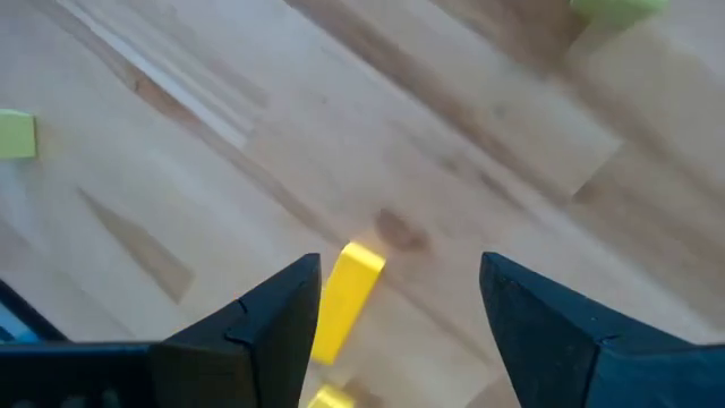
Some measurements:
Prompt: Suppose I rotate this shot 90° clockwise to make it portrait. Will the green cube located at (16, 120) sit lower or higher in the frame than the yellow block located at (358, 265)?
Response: higher

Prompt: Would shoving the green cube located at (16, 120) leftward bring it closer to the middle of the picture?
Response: no

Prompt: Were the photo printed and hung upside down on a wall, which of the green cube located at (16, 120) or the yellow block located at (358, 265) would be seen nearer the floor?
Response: the green cube

